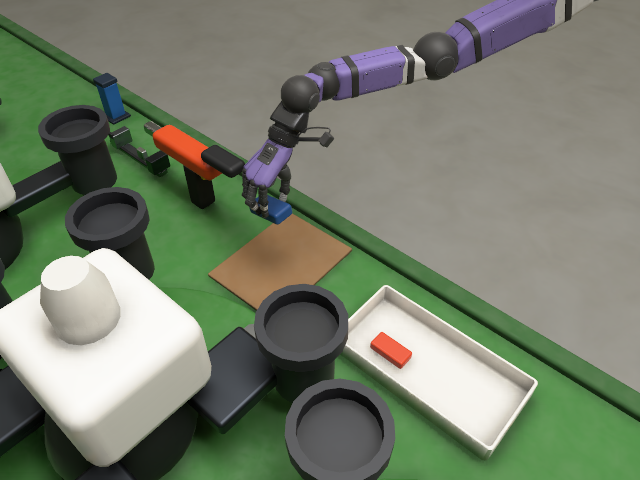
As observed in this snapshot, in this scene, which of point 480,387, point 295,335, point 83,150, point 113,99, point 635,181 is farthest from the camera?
point 635,181

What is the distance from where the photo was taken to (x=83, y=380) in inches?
28.36

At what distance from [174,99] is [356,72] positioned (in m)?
2.57

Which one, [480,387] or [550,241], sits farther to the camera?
[550,241]

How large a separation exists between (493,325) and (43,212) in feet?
3.64

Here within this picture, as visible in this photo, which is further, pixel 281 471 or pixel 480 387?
pixel 480 387

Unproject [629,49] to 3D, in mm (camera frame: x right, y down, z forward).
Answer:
(2157, -1328, 3860)

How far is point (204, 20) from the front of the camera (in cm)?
421.0

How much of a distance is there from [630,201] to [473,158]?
2.603ft

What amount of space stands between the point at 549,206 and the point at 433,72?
1.81m

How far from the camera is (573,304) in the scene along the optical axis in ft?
7.55

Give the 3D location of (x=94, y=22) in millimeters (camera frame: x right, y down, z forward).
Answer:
(-1707, -1647, 4193)

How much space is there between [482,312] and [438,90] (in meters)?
2.58

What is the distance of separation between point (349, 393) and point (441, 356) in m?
0.39

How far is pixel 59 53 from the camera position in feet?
6.58

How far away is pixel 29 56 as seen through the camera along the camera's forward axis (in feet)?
6.67

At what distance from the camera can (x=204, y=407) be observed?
35.05 inches

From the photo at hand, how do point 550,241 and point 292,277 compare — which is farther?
point 550,241

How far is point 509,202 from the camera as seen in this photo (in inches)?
108.19

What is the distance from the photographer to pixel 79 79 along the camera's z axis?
191.5cm

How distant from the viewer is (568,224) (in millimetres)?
2637

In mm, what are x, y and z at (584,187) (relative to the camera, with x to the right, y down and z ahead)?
(1350, -268, 2826)

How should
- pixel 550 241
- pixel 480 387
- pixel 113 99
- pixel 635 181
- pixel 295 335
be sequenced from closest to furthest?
pixel 295 335, pixel 480 387, pixel 113 99, pixel 550 241, pixel 635 181
